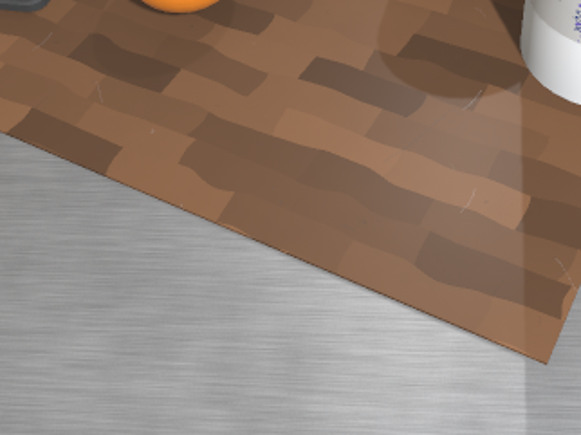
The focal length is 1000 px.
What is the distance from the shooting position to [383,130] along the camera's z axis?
0.487 metres

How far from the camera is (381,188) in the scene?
46.7 cm

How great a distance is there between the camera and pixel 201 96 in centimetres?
51.1

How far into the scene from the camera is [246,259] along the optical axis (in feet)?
1.485
